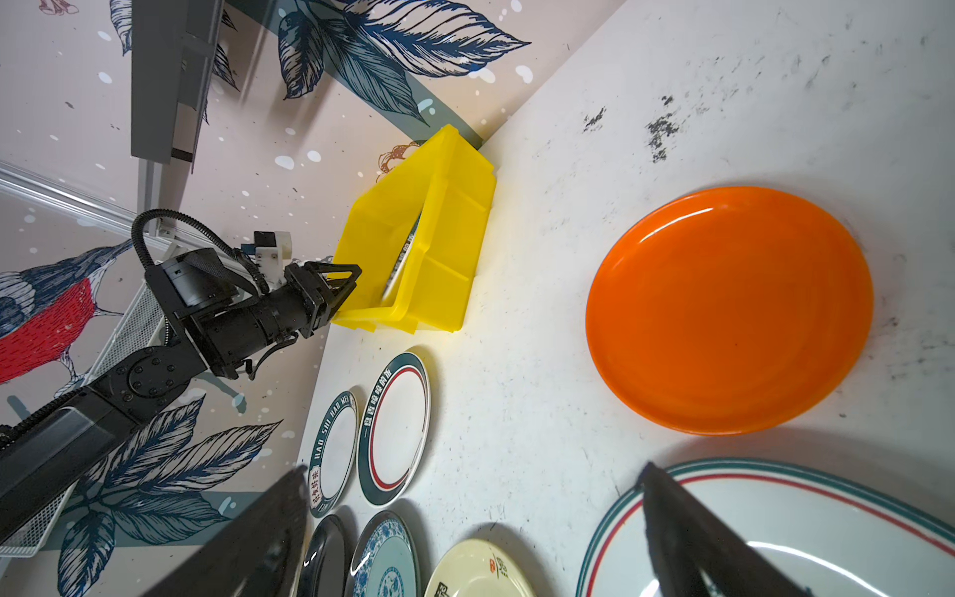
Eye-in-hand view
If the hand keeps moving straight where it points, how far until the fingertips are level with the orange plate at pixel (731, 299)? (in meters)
0.126 m from the fingertips.

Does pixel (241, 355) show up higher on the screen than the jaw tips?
Yes.

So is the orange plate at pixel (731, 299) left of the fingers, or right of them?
Right, I think.

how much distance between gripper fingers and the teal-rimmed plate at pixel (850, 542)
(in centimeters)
Roughly 18.2 cm.

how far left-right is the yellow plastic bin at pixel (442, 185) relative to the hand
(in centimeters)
It's 3.4 cm left.

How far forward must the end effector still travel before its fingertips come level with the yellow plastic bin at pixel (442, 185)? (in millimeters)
About 343 mm along the axis.

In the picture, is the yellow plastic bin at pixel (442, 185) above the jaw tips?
Yes.

